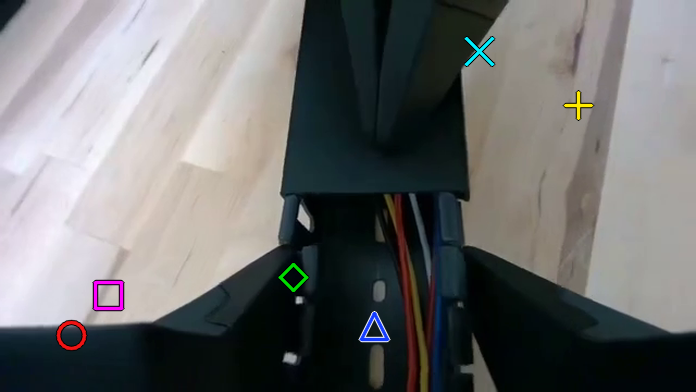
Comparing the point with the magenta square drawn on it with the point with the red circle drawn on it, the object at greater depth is the point with the magenta square drawn on it.
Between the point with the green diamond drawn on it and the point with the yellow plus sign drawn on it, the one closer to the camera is the point with the green diamond drawn on it.
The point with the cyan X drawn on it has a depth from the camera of 16 cm.
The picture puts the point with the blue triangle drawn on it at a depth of 11 cm.
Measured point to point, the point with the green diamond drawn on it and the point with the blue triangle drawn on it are 3 cm apart.
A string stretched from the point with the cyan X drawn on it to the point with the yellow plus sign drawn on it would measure 5 cm.
